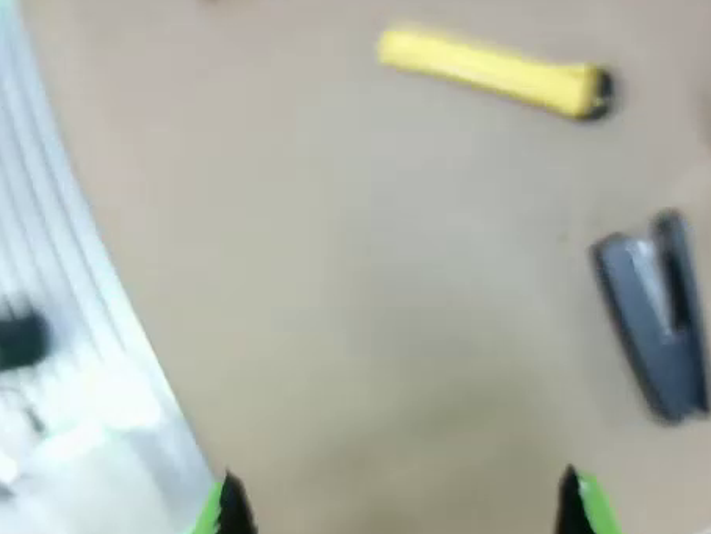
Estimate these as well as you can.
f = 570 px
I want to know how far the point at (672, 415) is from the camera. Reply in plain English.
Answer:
Estimated at 29.1 cm.
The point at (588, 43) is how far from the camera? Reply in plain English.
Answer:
Looks like 32.4 cm.
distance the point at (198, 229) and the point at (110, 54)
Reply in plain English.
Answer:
About 15.6 cm, straight-line.
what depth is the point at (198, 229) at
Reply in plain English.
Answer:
The camera is 35.8 cm from the point at (198, 229).
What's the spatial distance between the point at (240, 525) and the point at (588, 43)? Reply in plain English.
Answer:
~33.3 cm
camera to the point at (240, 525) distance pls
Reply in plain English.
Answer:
13.7 cm, roughly.
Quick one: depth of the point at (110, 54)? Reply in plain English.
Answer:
Estimated at 37.4 cm.
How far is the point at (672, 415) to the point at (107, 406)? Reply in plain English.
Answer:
Roughly 49.7 cm in a straight line.
